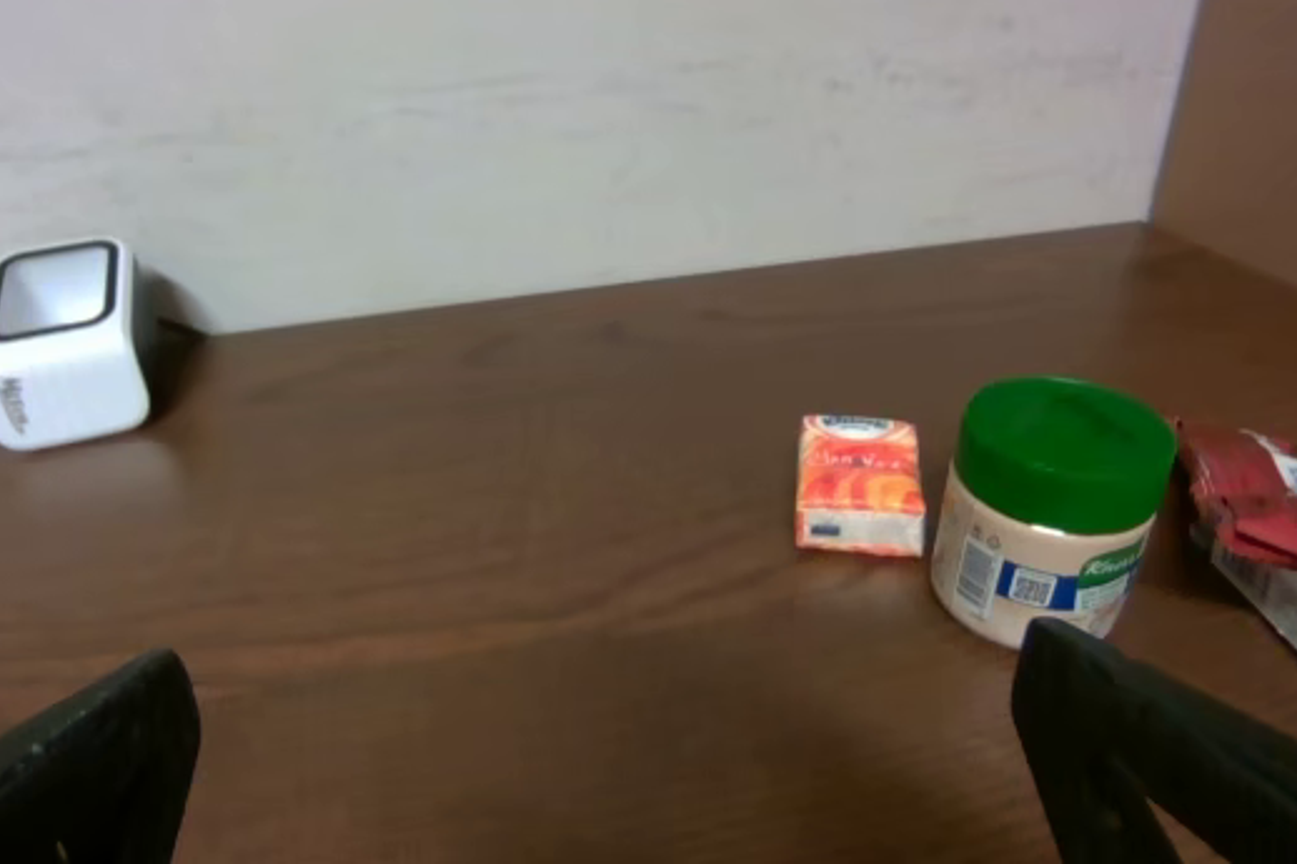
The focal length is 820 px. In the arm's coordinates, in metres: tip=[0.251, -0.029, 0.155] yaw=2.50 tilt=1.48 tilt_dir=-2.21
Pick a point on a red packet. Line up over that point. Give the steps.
Red packet: at (1290, 504)
Where the gripper would land: below the picture
Gap right in the picture ≈ 0.233 m
Gap up in the picture ≈ 0.158 m
Picture right, in the arm's axes = (cos(yaw), sin(yaw)) = (cos(2.50), sin(2.50)) = (-0.801, 0.598)
Picture up, in the arm's axes = (-sin(yaw), cos(yaw)) = (-0.598, -0.801)
Move = gap right · picture right + gap up · picture up = 0.233 · (-0.801, 0.598) + 0.158 · (-0.598, -0.801) = (-0.281, 0.013) m
Target = tip + move = (0.251, -0.029) + (-0.281, 0.013) = (-0.030, -0.016) m
Length of the move = √((-0.281)² + 0.013²) = 0.281 m
Lined up already (within 0.02 m)? 0.281 ≥ 0.02, so no
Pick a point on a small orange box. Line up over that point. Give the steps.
Small orange box: at (862, 484)
Where the gripper would land: below the picture
Gap right in the picture ≈ 0.108 m
Gap up in the picture ≈ 0.220 m
Picture right, in the arm's axes = (cos(yaw), sin(yaw)) = (cos(2.50), sin(2.50)) = (-0.801, 0.598)
Picture up, in the arm's axes = (-sin(yaw), cos(yaw)) = (-0.598, -0.801)
Move = gap right · picture right + gap up · picture up = 0.108 · (-0.801, 0.598) + 0.220 · (-0.598, -0.801) = (-0.218, -0.112) m
Target = tip + move = (0.251, -0.029) + (-0.218, -0.112) = (0.033, -0.141) m
Length of the move = √((-0.218)² + (-0.112)²) = 0.245 m
Lined up already (within 0.02 m)? 0.245 ≥ 0.02, so no
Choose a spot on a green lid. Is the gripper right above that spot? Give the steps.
Green lid: at (1052, 509)
Where the gripper would land: below the picture
Gap right in the picture ≈ 0.147 m
Gap up in the picture ≈ 0.151 m
Picture right, in the arm's axes = (cos(yaw), sin(yaw)) = (cos(2.50), sin(2.50)) = (-0.801, 0.598)
Picture up, in the arm's axes = (-sin(yaw), cos(yaw)) = (-0.598, -0.801)
Move = gap right · picture right + gap up · picture up = 0.147 · (-0.801, 0.598) + 0.151 · (-0.598, -0.801) = (-0.208, -0.033) m
Target = tip + move = (0.251, -0.029) + (-0.208, -0.033) = (0.043, -0.062) m
Length of the move = √((-0.208)² + (-0.033)²) = 0.211 m
Lined up (within 0.02 m)? 0.211 ≥ 0.02, so no
